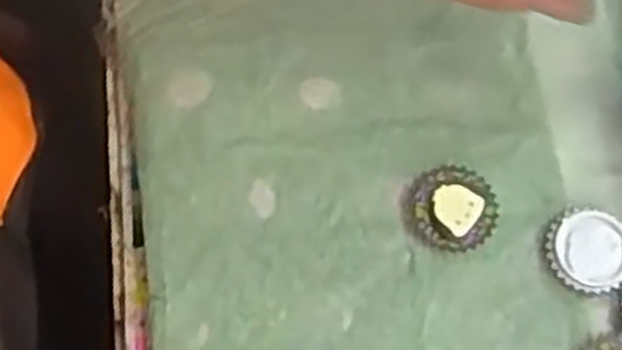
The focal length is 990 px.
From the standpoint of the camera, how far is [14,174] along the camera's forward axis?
0.379 metres

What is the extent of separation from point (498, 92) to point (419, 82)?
1.07 inches

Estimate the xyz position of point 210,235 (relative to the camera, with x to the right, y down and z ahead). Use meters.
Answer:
(-0.033, 0.020, 0.325)

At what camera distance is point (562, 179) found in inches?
13.22

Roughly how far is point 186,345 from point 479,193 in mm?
107

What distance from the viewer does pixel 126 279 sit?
1.072 feet

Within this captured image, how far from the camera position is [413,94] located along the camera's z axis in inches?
13.49

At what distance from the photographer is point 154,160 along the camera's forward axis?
0.332 m

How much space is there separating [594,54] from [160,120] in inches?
6.05

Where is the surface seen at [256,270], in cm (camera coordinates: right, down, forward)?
(-1.8, 3.1, 32.4)

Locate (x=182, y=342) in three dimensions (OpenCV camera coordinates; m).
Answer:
(-0.041, 0.053, 0.315)

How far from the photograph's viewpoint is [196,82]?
338mm

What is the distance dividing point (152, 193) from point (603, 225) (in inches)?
5.86

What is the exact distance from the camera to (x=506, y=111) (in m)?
0.342

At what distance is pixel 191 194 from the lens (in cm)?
32.9

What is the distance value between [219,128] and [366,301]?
0.249 ft

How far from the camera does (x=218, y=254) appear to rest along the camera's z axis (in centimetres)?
32.4
